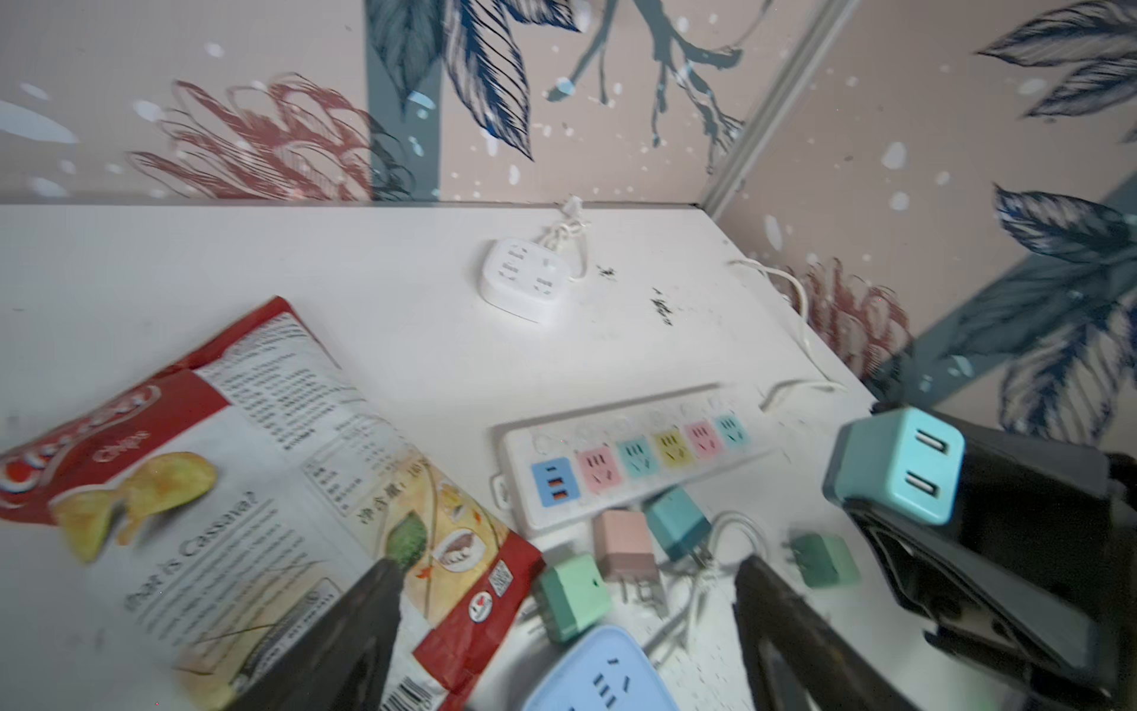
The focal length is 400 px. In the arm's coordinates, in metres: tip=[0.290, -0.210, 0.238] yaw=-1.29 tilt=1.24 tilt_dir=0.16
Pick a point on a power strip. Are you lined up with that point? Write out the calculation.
Power strip: at (620, 424)
Going straight down, the gripper lands at: (450, 684)
Error right in the picture ≈ 0.123 m
Error up in the picture ≈ 0.182 m
Picture right, in the arm's axes = (cos(yaw), sin(yaw)) = (cos(-1.29), sin(-1.29)) = (0.277, -0.961)
Picture up, in the arm's axes = (-sin(yaw), cos(yaw)) = (0.961, 0.277)
Move = error right * picture right + error up * picture up = 0.123 * (0.277, -0.961) + 0.182 * (0.961, 0.277) = (0.209, -0.068) m
Goal = tip + move = (0.290, -0.210) + (0.209, -0.068) = (0.499, -0.278) m
Distance to move = sqrt(0.209^2 + (-0.068)^2) = 0.220 m
Lined up (within 0.02 m)? 0.220 >= 0.02, so no
